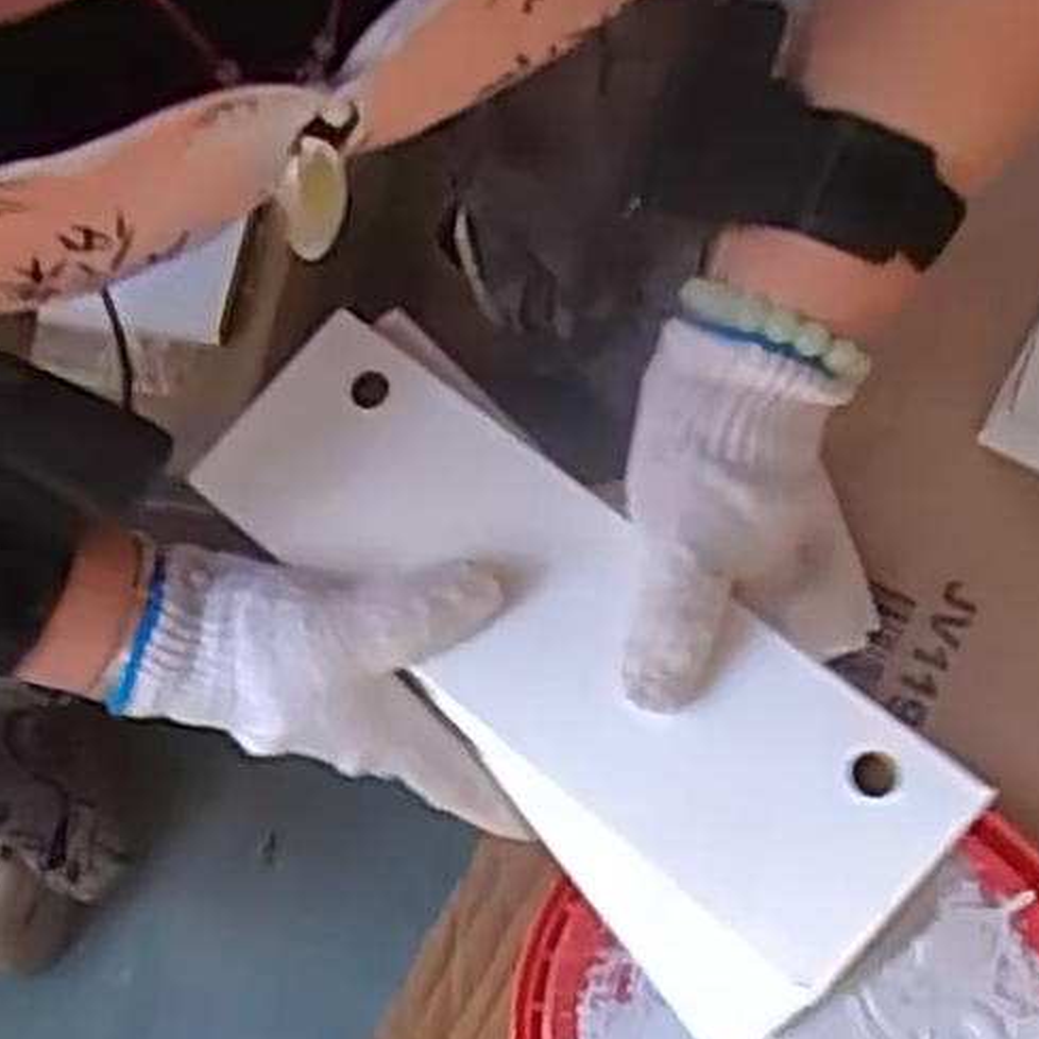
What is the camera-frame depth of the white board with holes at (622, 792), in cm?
49.7
